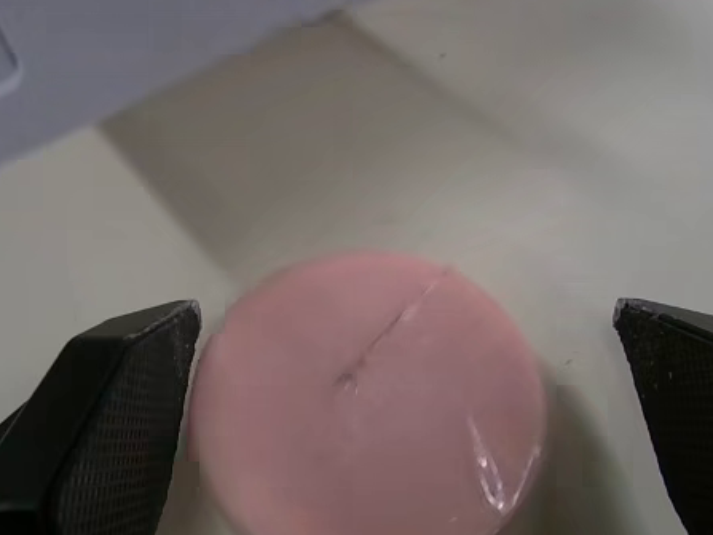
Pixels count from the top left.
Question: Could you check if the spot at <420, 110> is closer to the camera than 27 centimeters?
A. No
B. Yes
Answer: B.

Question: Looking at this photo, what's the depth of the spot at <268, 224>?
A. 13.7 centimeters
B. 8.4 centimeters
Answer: A.

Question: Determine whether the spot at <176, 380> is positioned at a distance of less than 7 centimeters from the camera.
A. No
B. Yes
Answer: A.

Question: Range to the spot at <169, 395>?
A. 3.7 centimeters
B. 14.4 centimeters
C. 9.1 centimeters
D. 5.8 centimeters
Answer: C.

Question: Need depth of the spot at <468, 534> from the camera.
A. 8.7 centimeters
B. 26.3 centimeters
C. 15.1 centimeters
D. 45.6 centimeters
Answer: A.

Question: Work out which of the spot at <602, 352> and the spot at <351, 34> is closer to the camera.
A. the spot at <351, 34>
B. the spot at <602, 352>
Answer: B.

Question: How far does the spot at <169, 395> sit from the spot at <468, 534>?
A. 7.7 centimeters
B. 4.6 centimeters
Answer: B.

